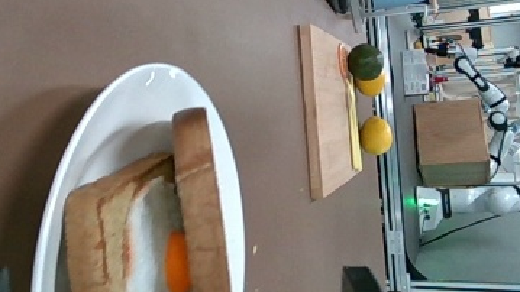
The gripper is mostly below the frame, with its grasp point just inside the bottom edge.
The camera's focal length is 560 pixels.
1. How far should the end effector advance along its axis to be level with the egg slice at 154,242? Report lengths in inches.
I'd say 4.6 in.
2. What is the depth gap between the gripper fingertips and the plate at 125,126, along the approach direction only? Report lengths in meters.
The plate at 125,126 is 0.147 m ahead.
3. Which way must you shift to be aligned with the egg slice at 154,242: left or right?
Should be left.
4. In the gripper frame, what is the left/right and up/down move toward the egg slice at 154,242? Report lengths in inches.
Shift 0.8 in to the left and 1.5 in down.
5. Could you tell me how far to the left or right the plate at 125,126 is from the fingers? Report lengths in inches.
Roughly 1.5 in to the left.
